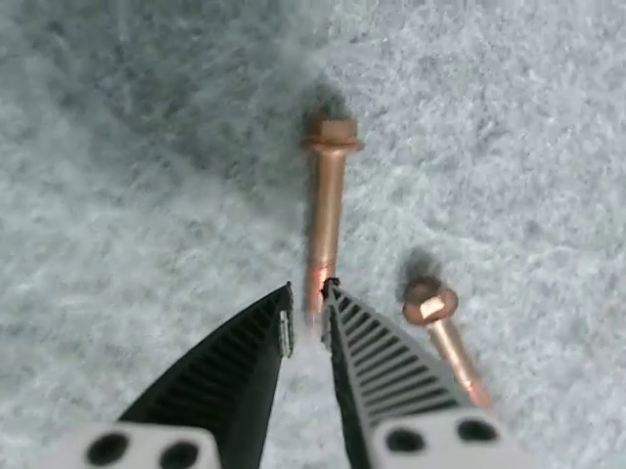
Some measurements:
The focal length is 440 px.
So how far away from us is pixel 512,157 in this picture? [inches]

Maybe 6.7 in.

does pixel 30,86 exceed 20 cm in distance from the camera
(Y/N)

N.

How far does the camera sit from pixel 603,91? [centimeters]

Roughly 17.4 cm from the viewpoint.

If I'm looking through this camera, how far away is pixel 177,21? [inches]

5.3 in or so.

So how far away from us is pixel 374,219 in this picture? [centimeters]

16.1 cm.

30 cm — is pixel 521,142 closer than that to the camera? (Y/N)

Y.

